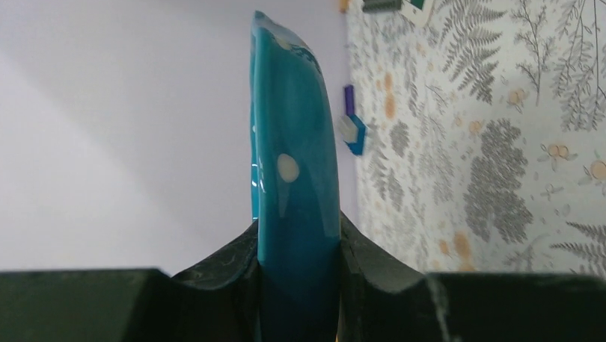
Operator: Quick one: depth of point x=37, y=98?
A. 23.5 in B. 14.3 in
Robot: A.
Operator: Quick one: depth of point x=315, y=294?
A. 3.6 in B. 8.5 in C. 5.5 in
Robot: A.
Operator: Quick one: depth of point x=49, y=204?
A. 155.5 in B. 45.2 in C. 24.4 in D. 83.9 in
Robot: C.
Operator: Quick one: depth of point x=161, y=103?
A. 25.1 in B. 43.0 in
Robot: A.
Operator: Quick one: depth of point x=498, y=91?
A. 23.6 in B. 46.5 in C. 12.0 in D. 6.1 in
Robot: C.
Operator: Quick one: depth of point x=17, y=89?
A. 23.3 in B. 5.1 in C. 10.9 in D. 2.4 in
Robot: A.
